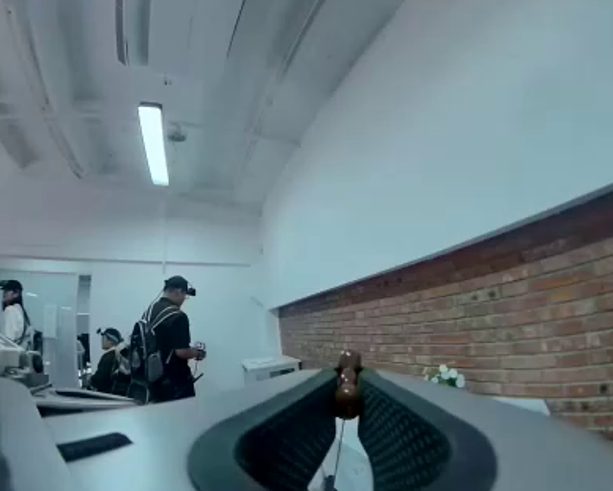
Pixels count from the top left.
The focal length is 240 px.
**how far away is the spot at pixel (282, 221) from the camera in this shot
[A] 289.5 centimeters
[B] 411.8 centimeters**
A

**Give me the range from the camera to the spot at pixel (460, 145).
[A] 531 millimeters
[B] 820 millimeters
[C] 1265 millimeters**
B

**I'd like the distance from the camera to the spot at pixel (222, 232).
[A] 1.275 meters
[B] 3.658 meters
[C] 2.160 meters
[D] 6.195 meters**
B

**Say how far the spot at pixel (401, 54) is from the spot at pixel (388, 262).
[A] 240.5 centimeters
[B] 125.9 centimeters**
B

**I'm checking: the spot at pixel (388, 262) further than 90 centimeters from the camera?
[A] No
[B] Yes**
B

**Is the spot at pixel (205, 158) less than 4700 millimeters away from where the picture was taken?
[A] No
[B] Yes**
B

